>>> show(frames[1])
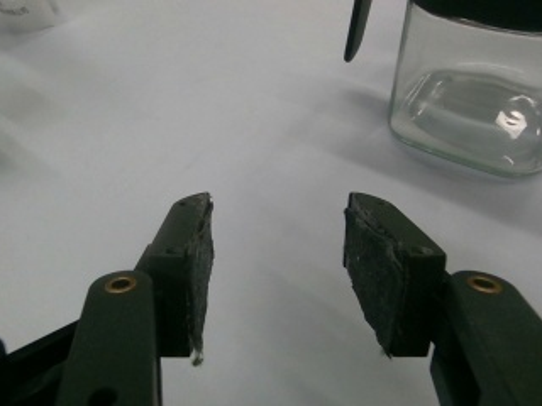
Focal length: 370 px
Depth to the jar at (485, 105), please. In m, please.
0.192

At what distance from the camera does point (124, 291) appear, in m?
0.064

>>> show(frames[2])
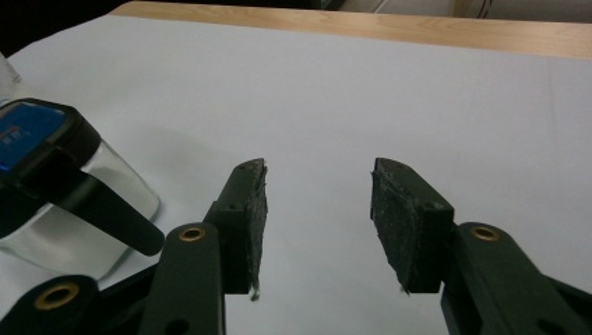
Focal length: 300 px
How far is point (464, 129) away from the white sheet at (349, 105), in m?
0.085

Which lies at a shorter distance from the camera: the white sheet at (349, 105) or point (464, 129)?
point (464, 129)

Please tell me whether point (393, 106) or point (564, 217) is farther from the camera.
point (393, 106)

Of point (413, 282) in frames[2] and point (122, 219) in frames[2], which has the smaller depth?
point (413, 282) in frames[2]

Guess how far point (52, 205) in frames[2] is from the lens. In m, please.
0.148

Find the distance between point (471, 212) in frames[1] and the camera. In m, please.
0.159

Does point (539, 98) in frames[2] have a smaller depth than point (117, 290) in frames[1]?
no

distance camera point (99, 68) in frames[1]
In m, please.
0.263

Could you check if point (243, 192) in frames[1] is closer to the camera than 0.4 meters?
yes

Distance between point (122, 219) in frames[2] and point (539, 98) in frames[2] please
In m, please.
0.275

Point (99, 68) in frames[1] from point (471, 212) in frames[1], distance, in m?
0.256

